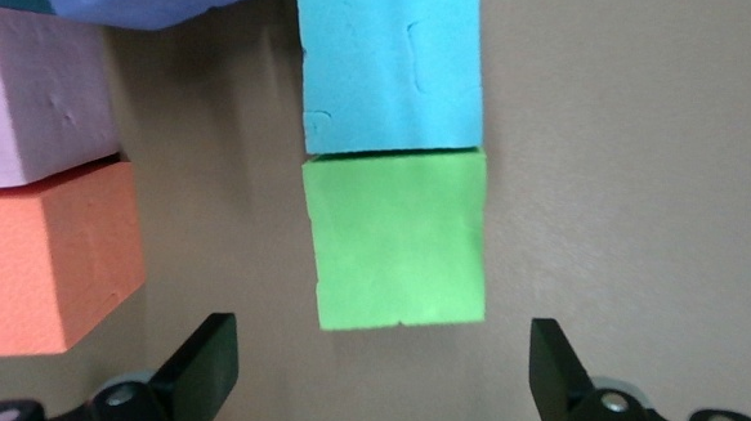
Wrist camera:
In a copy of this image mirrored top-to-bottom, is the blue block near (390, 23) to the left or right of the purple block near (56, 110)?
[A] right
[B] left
[A]
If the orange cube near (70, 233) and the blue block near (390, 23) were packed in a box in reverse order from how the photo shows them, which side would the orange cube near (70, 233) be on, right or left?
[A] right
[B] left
[A]
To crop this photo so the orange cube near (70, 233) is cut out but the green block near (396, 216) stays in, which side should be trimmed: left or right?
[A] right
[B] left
[B]
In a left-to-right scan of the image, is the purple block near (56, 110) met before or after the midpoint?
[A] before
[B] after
[A]
